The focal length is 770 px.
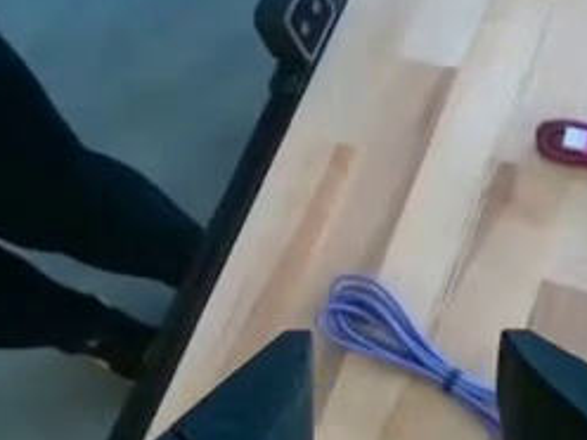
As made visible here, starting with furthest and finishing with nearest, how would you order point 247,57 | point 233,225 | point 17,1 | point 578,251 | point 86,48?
1. point 17,1
2. point 86,48
3. point 247,57
4. point 233,225
5. point 578,251

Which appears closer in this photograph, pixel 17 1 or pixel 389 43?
pixel 389 43

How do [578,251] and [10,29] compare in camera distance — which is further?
[10,29]

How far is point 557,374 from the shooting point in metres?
0.086

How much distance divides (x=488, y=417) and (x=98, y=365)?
45.55 inches

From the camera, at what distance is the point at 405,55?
499mm

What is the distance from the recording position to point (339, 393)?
1.388ft

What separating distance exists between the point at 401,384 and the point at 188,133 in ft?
4.021

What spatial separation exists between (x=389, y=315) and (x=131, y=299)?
1.094 metres

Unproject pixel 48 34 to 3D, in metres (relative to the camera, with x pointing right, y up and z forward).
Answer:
(-0.566, 0.432, 1.823)

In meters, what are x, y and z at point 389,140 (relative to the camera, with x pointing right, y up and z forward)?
(0.060, 0.049, 0.477)

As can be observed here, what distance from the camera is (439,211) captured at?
1.468 ft

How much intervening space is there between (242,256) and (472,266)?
14.1 cm

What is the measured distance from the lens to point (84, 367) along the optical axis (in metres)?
1.441

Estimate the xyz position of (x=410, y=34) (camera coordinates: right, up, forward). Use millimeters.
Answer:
(78, 123, 504)

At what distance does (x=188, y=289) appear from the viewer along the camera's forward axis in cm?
48.1

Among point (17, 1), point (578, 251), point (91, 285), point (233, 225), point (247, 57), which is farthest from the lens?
point (17, 1)

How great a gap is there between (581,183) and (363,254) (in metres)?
0.131

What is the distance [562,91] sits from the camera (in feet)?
1.490

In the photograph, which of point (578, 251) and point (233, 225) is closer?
point (578, 251)

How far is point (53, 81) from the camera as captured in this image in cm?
175.3

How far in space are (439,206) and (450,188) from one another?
14mm

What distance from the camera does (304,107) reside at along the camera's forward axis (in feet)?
1.666
